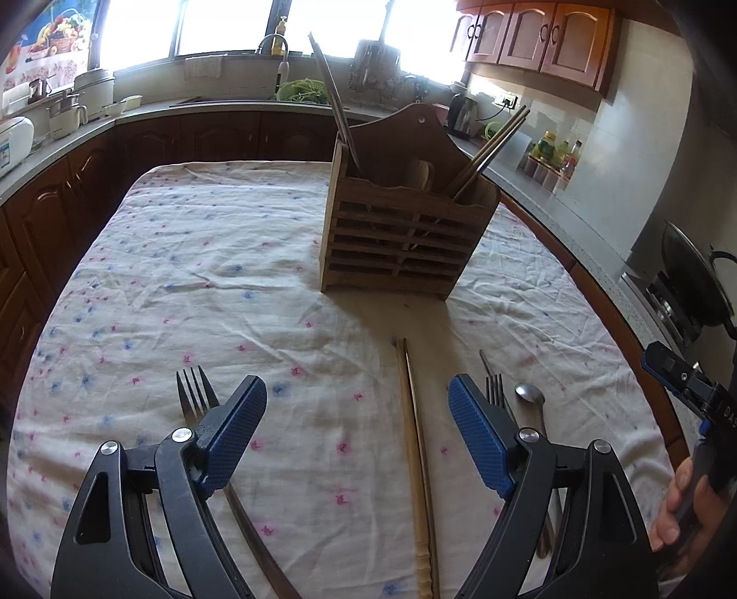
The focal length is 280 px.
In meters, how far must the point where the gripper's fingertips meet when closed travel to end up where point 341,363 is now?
0.091

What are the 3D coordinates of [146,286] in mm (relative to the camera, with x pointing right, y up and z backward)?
(-204, 15, -225)

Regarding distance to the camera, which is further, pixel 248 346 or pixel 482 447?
pixel 248 346

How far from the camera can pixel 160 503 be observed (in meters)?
0.111

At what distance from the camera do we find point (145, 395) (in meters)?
0.158

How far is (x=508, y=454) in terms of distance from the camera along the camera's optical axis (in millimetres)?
64

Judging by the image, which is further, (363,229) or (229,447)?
(363,229)

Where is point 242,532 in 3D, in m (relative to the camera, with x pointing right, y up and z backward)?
(-0.065, -0.134, -0.115)

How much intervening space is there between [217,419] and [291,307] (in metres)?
0.174

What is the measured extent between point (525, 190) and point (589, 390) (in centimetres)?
61.7

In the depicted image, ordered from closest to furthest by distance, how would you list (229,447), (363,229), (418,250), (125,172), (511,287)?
(229,447)
(363,229)
(418,250)
(511,287)
(125,172)

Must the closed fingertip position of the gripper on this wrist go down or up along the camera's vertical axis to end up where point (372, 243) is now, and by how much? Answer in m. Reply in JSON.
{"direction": "up", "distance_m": 0.086}

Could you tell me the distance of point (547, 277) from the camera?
0.410 metres

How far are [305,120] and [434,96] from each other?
0.922 m

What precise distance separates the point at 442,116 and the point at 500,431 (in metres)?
1.661

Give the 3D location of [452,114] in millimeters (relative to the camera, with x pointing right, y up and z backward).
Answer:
(460, 887, -1070)

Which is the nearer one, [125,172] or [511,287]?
[511,287]

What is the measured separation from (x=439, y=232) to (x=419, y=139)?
0.094 metres

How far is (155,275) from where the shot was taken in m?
0.238

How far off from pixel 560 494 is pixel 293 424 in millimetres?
240

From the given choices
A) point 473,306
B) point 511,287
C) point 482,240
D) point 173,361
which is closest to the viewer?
point 173,361

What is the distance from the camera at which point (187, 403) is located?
16.1 centimetres

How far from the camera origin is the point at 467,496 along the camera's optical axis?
0.516 feet

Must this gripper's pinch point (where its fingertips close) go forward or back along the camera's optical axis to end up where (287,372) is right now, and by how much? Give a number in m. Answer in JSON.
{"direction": "forward", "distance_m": 0.073}

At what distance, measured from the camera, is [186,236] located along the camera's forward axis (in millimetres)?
291

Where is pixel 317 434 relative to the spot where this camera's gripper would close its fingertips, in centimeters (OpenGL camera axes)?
(-2.5, -5.3, -4.5)

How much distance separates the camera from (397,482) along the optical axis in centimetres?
16.0
